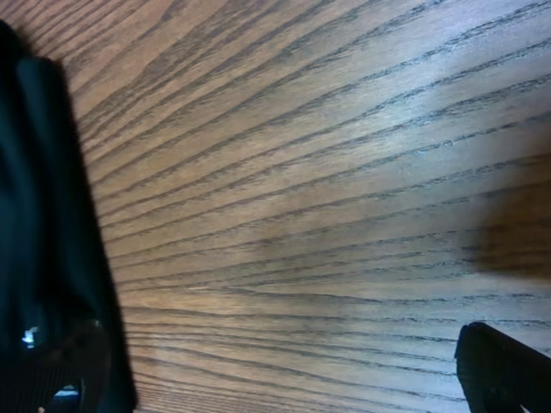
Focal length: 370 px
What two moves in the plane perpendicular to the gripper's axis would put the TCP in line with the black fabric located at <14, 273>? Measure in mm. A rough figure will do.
To center the black fabric located at <14, 273> on the tool axis, the gripper moves 151 millimeters left and 50 millimeters down.

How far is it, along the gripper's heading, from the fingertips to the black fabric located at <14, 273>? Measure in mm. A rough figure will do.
Measured along the approach axis, the fingertips are short of the black fabric located at <14, 273> by 99 millimeters.

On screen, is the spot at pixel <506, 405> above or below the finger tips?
The spot at pixel <506, 405> appears below the finger tips in the picture.

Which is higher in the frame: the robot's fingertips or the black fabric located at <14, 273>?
In the frame, the black fabric located at <14, 273> appears higher than the robot's fingertips.

